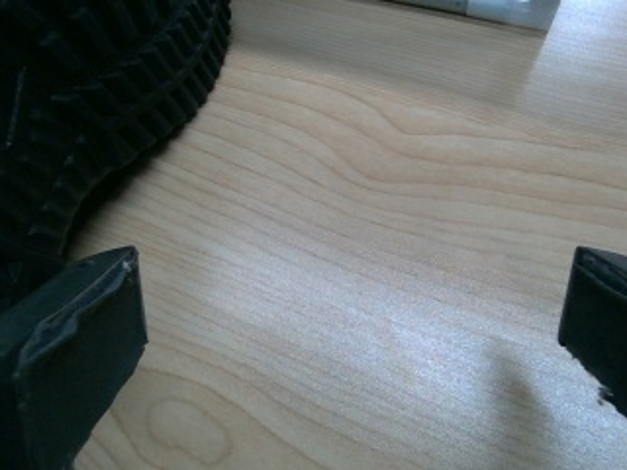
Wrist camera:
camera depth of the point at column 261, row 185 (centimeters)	15.3
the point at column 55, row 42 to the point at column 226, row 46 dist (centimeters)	8.9
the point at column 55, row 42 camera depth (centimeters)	11.8
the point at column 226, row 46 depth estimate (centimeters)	19.4
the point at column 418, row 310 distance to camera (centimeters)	12.3
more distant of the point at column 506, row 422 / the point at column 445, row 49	point at column 445, row 49
